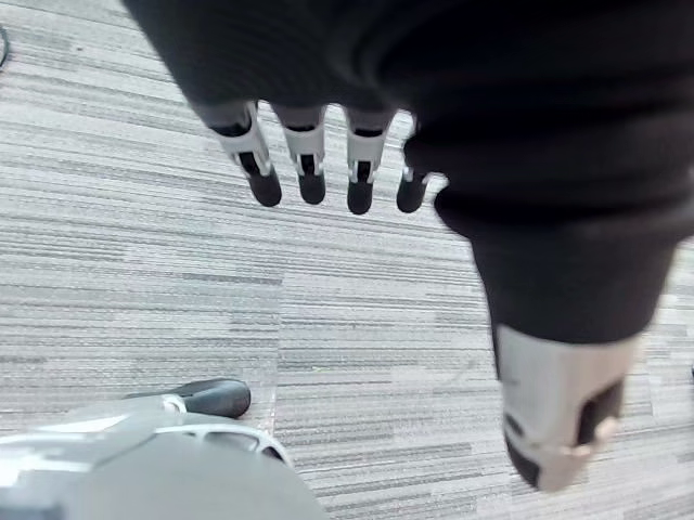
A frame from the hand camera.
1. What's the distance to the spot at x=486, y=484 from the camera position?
0.624 m
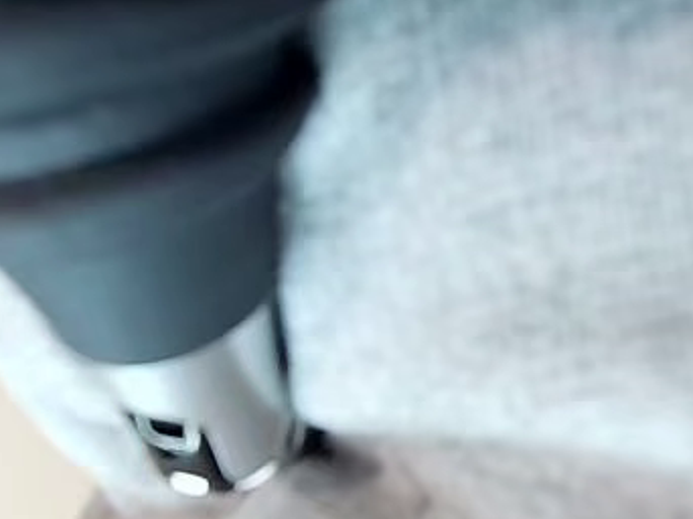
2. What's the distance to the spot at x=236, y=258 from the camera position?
0.067 m
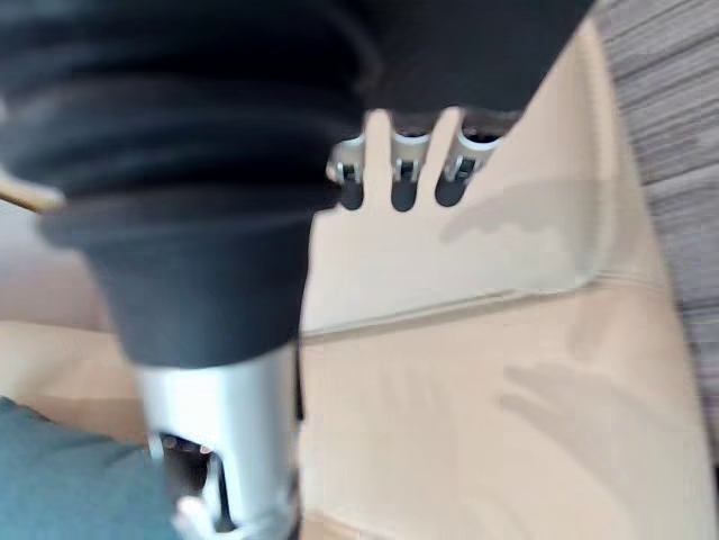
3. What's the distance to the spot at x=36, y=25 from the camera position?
0.037 m
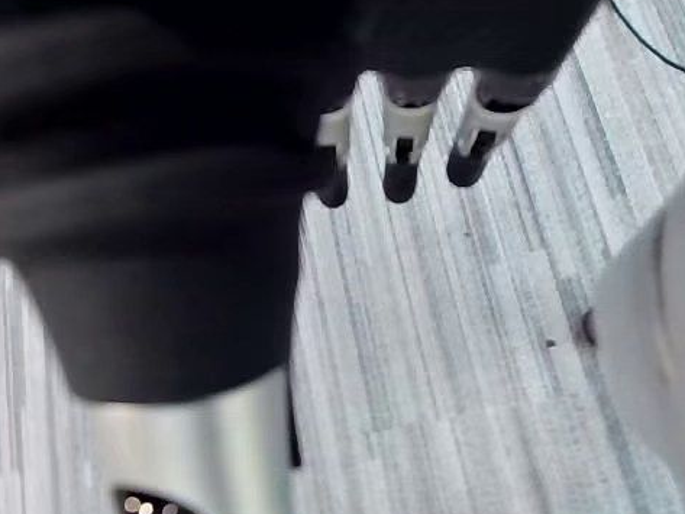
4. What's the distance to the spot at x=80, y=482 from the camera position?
0.843 m
